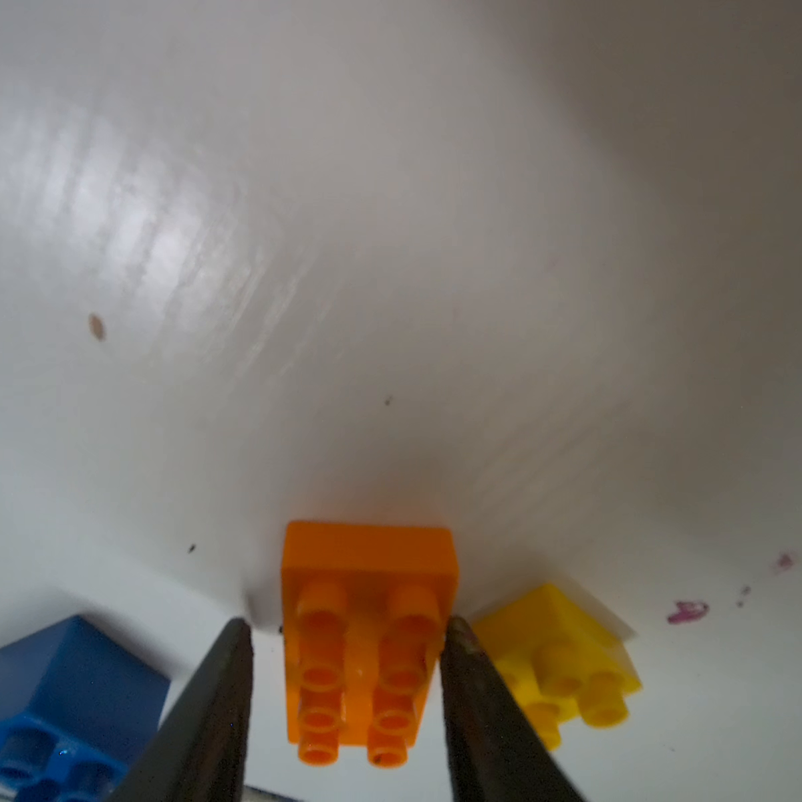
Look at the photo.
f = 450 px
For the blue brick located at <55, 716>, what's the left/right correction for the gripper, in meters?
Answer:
Close to 0.059 meters to the left.
